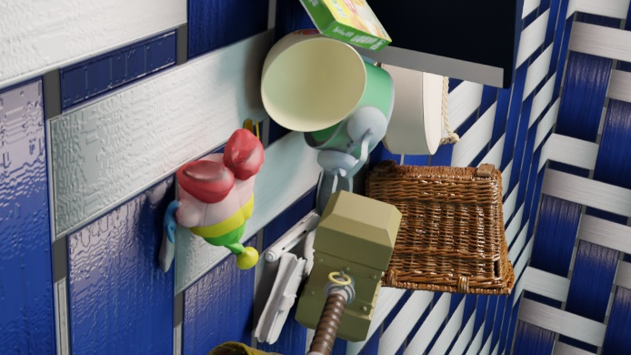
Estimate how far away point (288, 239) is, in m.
1.09
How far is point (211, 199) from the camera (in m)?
0.78
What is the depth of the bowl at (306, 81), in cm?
93.5
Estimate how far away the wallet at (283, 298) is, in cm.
107.2
